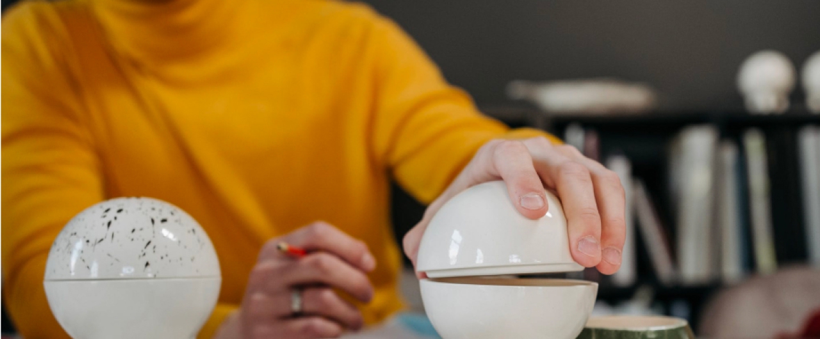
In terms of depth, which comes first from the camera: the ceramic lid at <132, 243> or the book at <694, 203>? ceramic lid
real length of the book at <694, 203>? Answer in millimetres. 286
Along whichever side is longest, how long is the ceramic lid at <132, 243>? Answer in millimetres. 116
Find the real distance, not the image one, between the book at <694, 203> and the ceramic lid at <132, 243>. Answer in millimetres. 1125
